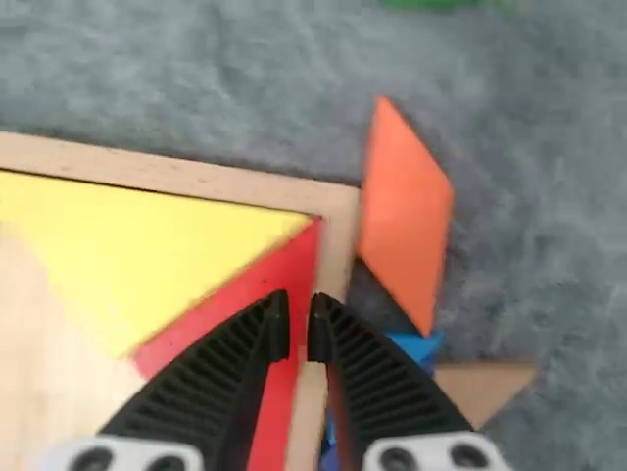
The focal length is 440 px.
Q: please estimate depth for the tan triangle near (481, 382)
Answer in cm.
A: 14.1 cm.
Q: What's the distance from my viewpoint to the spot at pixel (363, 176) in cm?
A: 14.1 cm.
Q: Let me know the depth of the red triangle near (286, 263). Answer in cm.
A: 13.4 cm.
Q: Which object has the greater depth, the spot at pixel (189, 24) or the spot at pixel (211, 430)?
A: The spot at pixel (189, 24).
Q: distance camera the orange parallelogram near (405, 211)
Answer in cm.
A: 13.6 cm.
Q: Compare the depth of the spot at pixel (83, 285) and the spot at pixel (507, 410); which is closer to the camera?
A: The spot at pixel (83, 285).
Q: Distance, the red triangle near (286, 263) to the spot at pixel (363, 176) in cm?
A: 3.7 cm.
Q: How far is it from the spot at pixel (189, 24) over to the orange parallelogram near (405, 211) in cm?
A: 8.6 cm.
